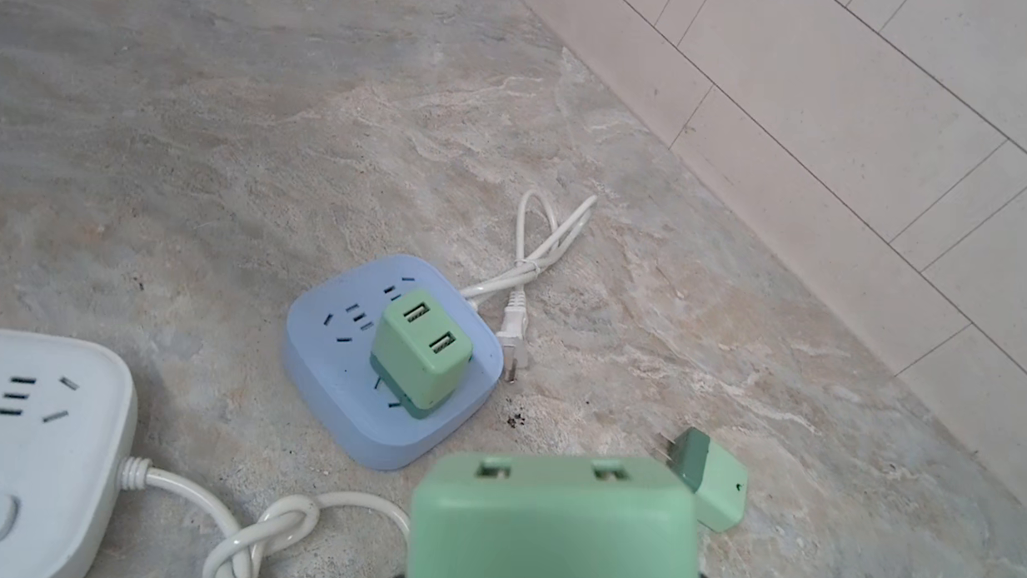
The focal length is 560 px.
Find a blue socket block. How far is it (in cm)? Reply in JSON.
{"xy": [333, 318], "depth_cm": 28.9}
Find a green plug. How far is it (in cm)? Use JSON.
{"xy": [422, 349], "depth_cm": 24.4}
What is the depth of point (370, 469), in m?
0.283
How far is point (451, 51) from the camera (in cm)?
56.5
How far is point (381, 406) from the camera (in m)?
0.272
